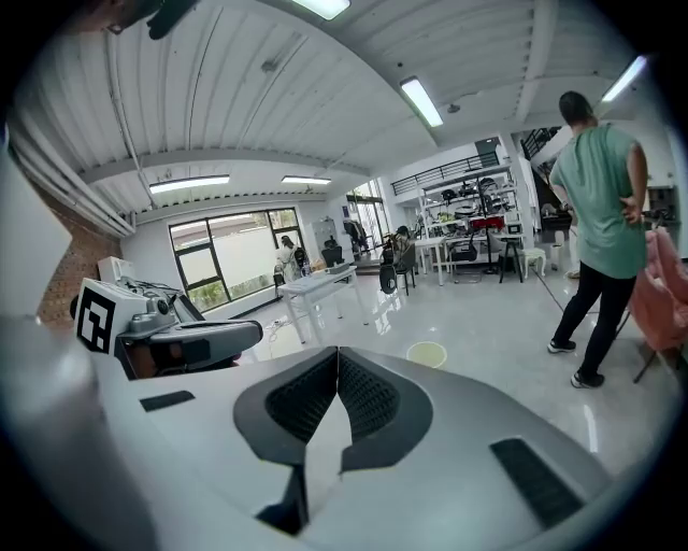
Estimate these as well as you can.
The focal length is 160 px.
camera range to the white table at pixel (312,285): 1.562 m
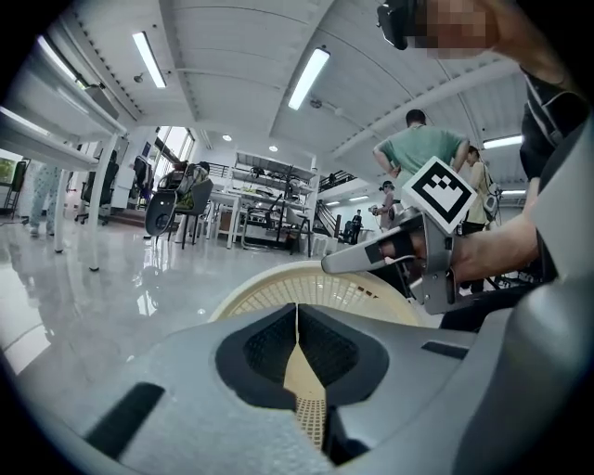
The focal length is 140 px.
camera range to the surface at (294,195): 3.203 m
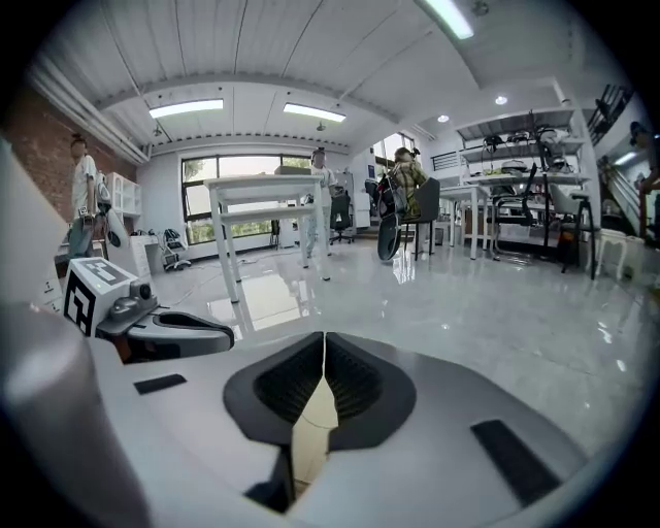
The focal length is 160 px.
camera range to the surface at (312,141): 3.832 m
